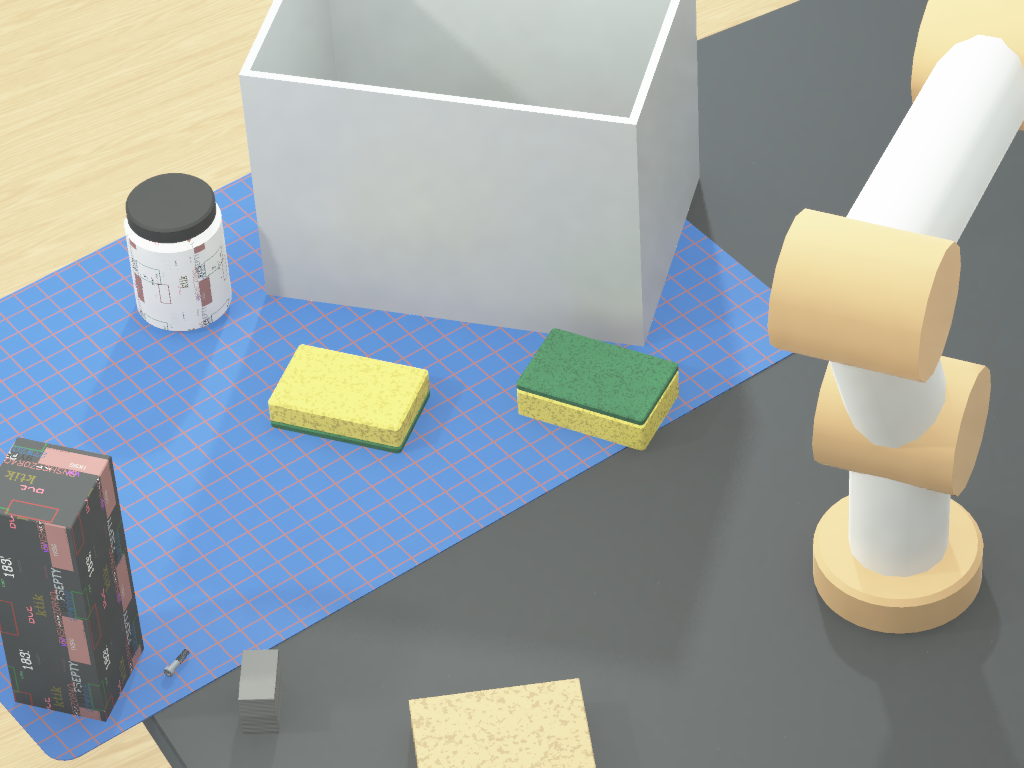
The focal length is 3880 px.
So how far away from us is the jar seen at 177,252 in this picture? Write numbers in words. Two hundred ninety-two centimetres.
How much distance lies between the box seen at 65,580 and the sponge seen at 349,398, point to point? Write numbers in words. Thirty-five centimetres.
please estimate depth for the surface at 121,223
Write numbers in words. Four hundred twelve centimetres.
Next, the distance between the jar seen at 177,252 and the bolt seen at 176,663. Write numbers in words. Thirty-five centimetres.
Report the depth value at the box seen at 65,580. Write numbers in words. Two hundred sixty centimetres.
Tell me how far it is between the surface at 234,403 and the surface at 479,698. Write numbers in words. Thirty-eight centimetres.
Let me know the depth of the bolt seen at 176,663. Write numbers in words. Two hundred seventy-three centimetres.
